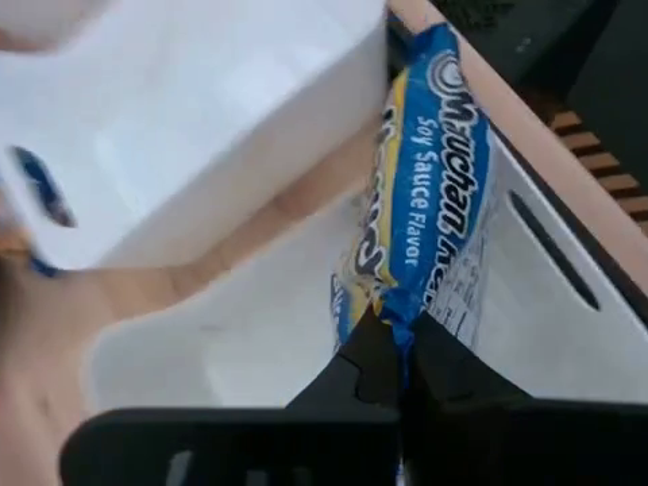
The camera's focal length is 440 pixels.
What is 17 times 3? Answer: It's 51.
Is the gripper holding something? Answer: Yes, the gripper is holding a packet.
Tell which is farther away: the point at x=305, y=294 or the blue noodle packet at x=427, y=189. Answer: The point at x=305, y=294.
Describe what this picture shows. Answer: A black gripper holds a blue packet of soy sauce flavor noodles over a white bin, with another white bin beside it on a wooden surface.
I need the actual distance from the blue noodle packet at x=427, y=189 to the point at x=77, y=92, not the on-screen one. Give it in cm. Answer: 23.8 cm.
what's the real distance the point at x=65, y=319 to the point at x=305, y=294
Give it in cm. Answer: 16.5 cm.
